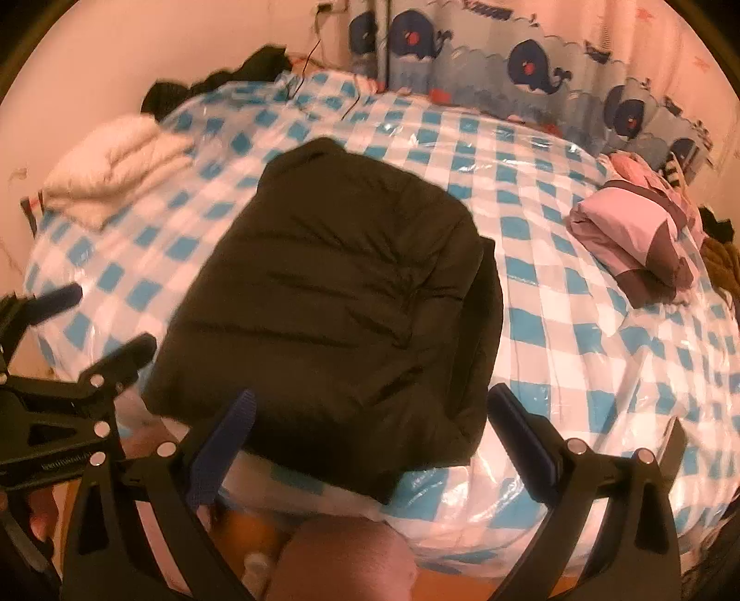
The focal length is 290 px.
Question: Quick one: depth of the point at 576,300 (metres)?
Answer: Maybe 0.372 m.

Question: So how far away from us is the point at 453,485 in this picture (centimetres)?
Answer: About 23.1 cm from the camera.

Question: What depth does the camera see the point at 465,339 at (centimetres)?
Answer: Its depth is about 27.9 cm.

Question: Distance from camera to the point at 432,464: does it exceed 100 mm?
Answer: Yes

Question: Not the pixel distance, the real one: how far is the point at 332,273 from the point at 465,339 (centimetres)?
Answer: Somewhere around 14.9 cm.

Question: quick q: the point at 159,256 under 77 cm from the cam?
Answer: Yes

